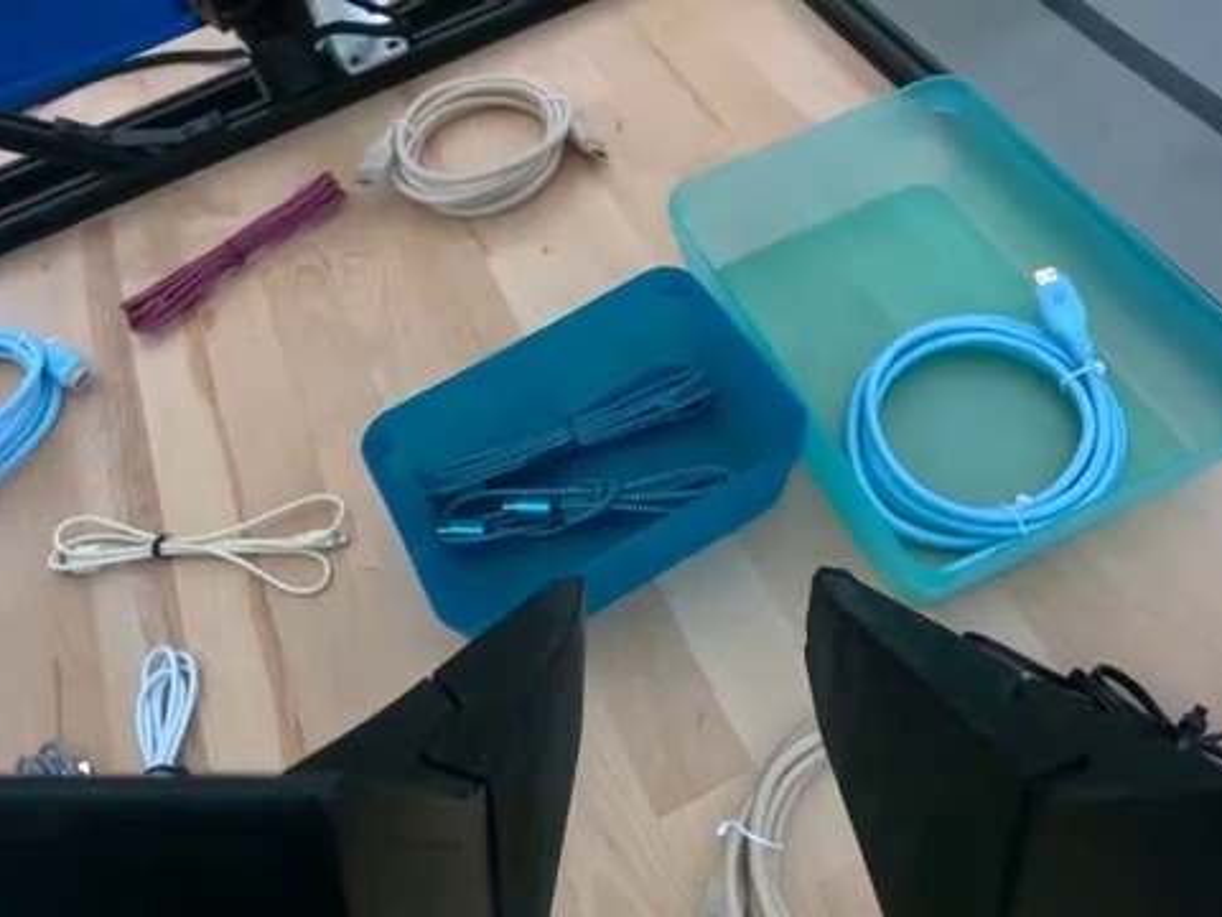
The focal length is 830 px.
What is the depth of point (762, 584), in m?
0.400
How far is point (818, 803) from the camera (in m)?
0.349
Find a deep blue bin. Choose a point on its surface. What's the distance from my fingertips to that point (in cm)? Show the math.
Where the fingertips would meet: pixel (690, 605), depth ≈ 10.9 cm
Deep blue bin: pixel (558, 459), depth ≈ 44.6 cm
Forward = object depth - fingertip depth = 44.6 - 10.9 = 33.7 cm
Right of the fingertips ≈ -3.8 cm
Down from the fingertips ≈ -2.2 cm
Distance = sqrt(forward^2 + right^2 + down^2) = sqrt(33.7^2 + (-3.8)^2 + (-2.2)^2) = 34.0 cm
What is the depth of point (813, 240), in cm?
50.0
